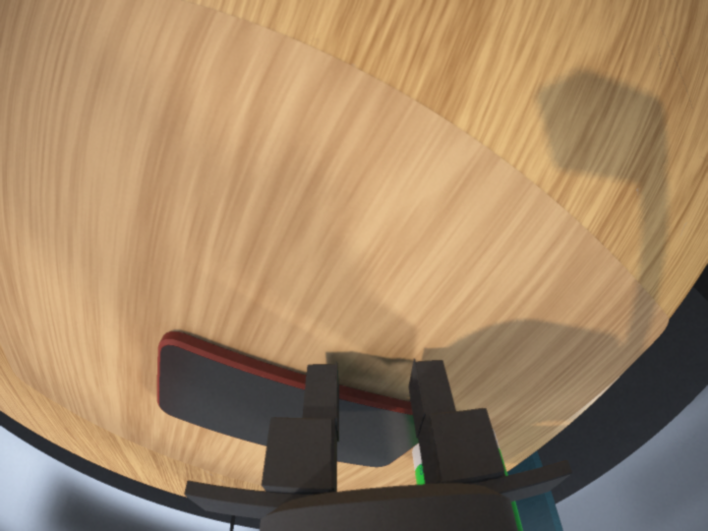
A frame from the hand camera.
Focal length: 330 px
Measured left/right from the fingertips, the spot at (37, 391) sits twenty-eight centimetres left.
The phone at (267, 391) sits fourteen centimetres from the camera.
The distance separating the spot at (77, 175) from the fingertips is fourteen centimetres.
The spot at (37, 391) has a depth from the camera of eighteen centimetres.
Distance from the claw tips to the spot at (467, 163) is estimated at nine centimetres.
